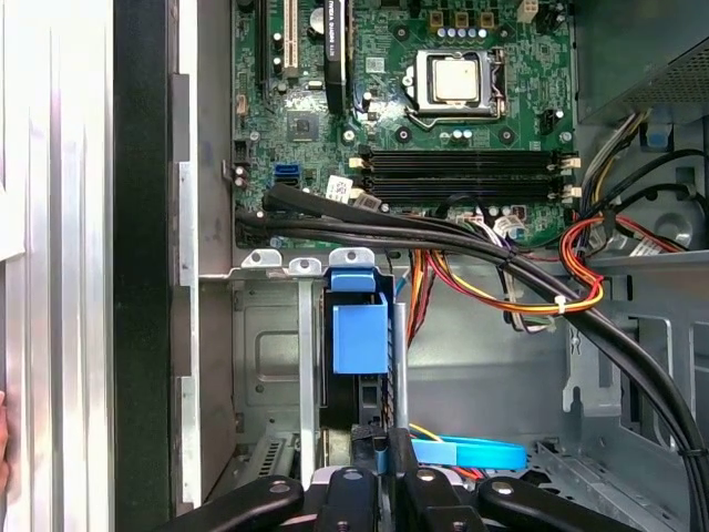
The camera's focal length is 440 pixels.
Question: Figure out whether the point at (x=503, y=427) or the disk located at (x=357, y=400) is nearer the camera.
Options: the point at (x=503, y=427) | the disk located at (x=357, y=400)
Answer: the disk located at (x=357, y=400)

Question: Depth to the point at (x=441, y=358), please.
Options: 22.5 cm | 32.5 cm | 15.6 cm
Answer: 32.5 cm

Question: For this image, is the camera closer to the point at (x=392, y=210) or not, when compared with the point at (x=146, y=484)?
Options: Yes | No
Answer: No

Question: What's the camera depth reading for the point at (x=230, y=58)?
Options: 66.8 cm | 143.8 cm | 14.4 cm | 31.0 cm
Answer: 31.0 cm

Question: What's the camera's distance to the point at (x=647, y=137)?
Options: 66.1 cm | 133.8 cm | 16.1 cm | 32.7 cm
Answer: 32.7 cm

